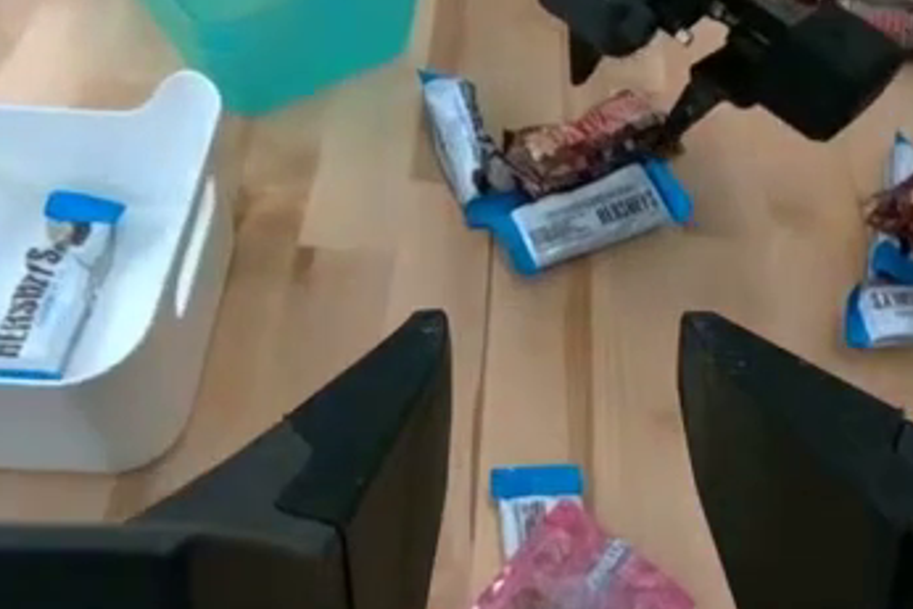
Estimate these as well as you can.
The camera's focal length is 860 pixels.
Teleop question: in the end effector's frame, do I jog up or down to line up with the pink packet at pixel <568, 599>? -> Down
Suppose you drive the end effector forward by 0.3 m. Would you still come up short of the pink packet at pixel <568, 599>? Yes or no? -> No
